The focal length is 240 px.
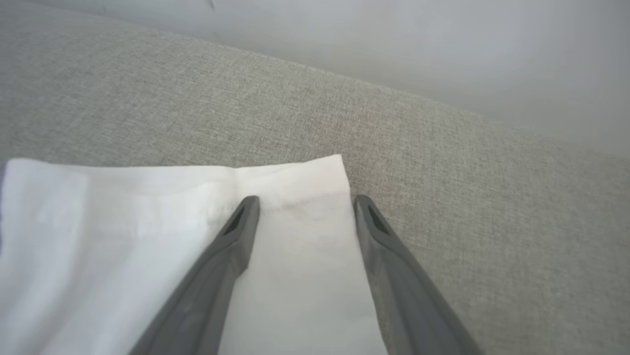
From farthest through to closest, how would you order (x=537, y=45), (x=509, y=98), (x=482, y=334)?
(x=509, y=98), (x=537, y=45), (x=482, y=334)

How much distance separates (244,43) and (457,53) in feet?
0.747

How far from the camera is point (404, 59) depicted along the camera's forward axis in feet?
0.785

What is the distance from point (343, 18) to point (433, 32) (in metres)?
0.081

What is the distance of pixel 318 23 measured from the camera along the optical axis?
0.232m

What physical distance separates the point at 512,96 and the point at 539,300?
21.8 cm

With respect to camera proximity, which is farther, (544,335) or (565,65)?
(565,65)

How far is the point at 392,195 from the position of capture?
0.109 meters

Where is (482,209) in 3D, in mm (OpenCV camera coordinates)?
(80, 15, 112)

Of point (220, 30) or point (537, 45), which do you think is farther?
point (220, 30)

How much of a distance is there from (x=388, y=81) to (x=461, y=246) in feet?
0.710

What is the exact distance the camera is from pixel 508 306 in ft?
0.323

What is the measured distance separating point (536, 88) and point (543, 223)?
184 mm

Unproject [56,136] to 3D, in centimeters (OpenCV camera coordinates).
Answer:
(-12.2, -1.9, 10.9)

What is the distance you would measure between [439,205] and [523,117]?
0.239 metres

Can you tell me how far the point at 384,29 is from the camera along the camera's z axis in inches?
8.54

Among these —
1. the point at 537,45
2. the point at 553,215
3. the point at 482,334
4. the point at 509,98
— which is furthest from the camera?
the point at 509,98

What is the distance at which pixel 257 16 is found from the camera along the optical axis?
9.57 inches

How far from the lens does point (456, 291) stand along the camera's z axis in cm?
9.8

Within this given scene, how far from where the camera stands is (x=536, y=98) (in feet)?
0.754

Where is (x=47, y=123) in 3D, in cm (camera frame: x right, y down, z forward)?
(-13.2, -2.7, 11.3)

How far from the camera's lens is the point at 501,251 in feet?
0.347

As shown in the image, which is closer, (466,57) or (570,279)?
(570,279)
